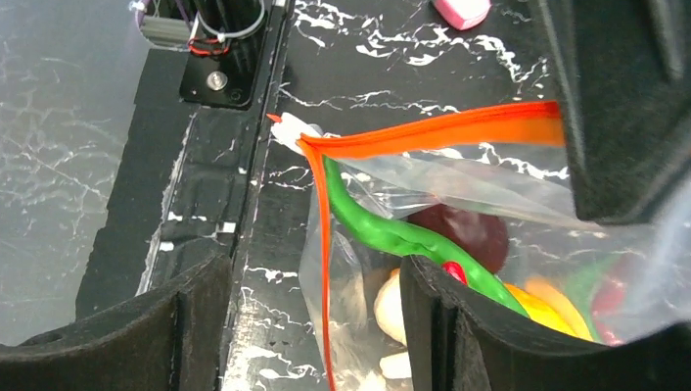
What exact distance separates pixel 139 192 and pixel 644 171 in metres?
0.37

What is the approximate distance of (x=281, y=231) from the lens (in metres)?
0.36

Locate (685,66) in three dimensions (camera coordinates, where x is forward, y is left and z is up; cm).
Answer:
(8.7, -6.8, 2.6)

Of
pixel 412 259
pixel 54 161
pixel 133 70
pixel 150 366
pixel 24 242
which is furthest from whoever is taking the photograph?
pixel 133 70

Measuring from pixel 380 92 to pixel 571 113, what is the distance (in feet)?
1.04

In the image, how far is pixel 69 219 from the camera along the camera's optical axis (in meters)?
0.36

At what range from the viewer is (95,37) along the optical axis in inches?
16.70

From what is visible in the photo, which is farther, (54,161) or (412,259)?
(54,161)

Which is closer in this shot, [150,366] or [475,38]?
[150,366]

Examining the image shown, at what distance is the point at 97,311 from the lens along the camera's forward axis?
33.5 cm

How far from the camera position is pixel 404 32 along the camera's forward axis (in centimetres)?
43.6

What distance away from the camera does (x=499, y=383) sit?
64 mm

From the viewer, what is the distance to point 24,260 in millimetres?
349

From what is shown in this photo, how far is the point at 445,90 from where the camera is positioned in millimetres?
415

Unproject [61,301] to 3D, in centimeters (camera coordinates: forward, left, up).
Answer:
(33.8, 23.3, -8.7)

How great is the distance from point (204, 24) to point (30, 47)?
0.587ft

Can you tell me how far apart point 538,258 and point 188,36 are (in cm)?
38.8

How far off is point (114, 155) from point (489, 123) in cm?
36.3

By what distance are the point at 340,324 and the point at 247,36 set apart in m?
0.28

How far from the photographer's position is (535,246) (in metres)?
0.37

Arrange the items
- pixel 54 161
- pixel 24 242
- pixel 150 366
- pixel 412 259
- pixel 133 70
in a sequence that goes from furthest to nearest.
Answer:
pixel 133 70
pixel 54 161
pixel 24 242
pixel 412 259
pixel 150 366

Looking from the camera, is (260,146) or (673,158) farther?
(260,146)

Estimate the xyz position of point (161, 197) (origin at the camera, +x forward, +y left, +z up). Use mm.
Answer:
(369, 162, -2)
